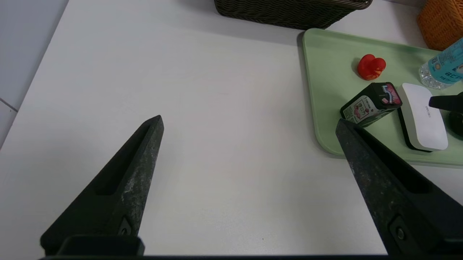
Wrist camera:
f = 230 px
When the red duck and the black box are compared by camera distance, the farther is the red duck.
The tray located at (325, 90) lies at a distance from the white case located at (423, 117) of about 7 in.
